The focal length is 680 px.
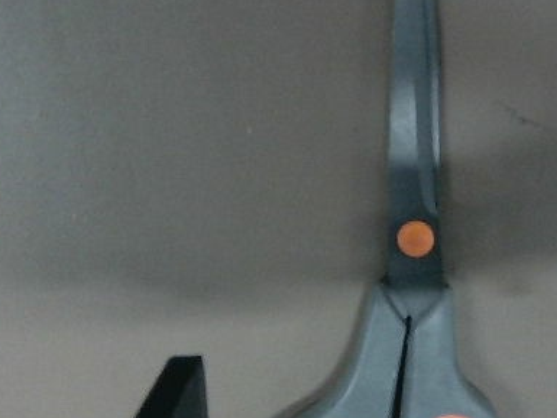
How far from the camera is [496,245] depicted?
18.8 centimetres

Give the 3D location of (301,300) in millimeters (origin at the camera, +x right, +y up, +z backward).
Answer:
(7, -27, -200)

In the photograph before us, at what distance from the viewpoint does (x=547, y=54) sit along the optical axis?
0.558ft

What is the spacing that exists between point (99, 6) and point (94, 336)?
96 mm

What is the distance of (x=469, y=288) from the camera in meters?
0.194

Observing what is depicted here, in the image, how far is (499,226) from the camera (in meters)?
0.187

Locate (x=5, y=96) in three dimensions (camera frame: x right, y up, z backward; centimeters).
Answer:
(-7.2, 3.0, -19.0)

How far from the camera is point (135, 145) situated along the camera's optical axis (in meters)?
0.190

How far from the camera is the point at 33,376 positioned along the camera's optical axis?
0.713 feet

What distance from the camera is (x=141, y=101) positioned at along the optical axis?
7.32 inches

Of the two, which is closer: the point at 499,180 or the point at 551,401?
the point at 499,180

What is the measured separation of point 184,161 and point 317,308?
0.189 ft

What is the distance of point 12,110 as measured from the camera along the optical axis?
0.626 ft

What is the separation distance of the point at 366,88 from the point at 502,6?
0.041 meters

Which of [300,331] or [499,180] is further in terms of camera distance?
[300,331]

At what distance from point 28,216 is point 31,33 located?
51 millimetres

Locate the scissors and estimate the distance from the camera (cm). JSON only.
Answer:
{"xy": [414, 237], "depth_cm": 18.5}

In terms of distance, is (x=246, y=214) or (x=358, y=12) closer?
(x=358, y=12)
